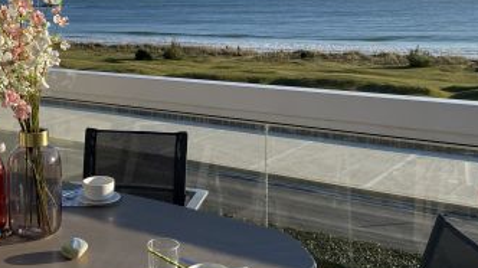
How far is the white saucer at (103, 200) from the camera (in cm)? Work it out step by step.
Edge pixels: (79, 200), (121, 197)
True span ≈ 14.1 cm
Span in the image = √((121 − 79)² + (200 − 197)²) = 42 px
Focal length ≈ 650 px
Depth = focal length × true span / span in the image = 650 × 14.1 / 42 = 218.2 cm
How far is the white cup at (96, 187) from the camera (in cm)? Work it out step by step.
Edge pixels: (81, 188), (115, 188)
True span ≈ 11.2 cm
Span in the image = 115 − 81 = 34 px
Depth = focal length × true span / span in the image = 650 × 11.2 / 34 = 214.1 cm
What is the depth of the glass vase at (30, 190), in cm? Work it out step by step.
Edge pixels: (32, 132), (37, 238)
True span ≈ 29.6 cm
Span in the image = √((37 − 32)² + (238 − 132)²) = 106 px
Depth = focal length × true span / span in the image = 650 × 29.6 / 106 = 181.5 cm
